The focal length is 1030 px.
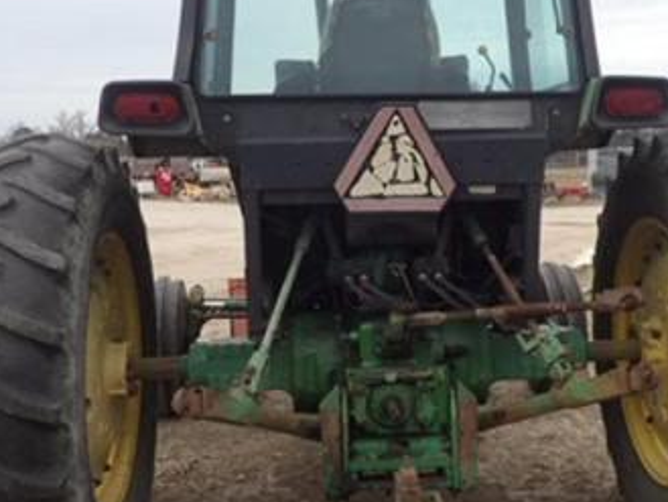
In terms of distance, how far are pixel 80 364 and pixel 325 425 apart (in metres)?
0.75

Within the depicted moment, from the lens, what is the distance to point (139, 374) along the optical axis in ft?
11.5

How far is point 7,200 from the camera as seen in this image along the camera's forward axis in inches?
114

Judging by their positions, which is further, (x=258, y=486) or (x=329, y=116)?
(x=258, y=486)

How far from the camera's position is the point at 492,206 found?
3.67 m

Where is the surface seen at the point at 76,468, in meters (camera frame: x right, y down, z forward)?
(-0.66, 0.56, 2.75)

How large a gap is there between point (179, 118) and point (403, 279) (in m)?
0.95

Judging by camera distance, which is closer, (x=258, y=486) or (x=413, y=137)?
(x=413, y=137)

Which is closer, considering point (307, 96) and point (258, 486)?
point (307, 96)

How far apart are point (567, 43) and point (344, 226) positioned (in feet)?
3.34

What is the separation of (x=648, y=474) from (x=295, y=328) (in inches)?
52.1

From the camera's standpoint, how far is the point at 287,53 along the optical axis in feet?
11.8

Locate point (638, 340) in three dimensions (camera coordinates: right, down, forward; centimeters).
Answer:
(105, 31, 350)

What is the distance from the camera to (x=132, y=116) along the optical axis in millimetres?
3290

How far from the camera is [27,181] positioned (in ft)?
9.78

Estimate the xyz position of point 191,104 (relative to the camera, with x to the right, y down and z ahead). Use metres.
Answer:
(-0.45, -0.47, 3.34)

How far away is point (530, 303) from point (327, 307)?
972mm

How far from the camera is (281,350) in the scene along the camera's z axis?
362cm

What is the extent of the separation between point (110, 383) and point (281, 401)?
2104mm

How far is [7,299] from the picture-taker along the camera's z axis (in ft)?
8.97

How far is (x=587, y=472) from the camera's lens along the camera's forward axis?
4.37m
